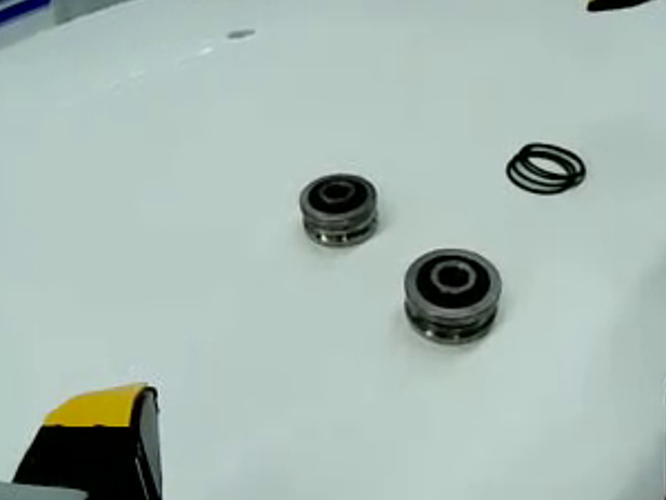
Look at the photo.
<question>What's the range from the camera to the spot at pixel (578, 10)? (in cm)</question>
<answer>56.4 centimetres</answer>
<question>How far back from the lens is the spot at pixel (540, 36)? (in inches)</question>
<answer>18.6 inches</answer>
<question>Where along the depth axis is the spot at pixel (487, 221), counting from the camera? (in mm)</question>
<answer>250 millimetres</answer>
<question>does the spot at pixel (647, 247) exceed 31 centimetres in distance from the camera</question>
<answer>No</answer>
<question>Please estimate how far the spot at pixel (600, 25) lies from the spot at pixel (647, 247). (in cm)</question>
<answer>45.7 centimetres</answer>
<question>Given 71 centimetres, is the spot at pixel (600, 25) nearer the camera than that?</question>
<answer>Yes</answer>
